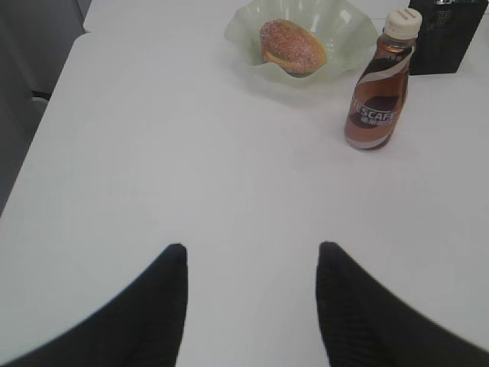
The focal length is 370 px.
> what correction lines the end effector up with the coffee bottle seen at x=379, y=95? horizontal and vertical
Give it in millimetres.
right by 140 mm, up by 3 mm
> How far is the coffee bottle seen at x=379, y=95 in front of your fingers, counting only the direction they point? Give it in millimetres.
306 mm
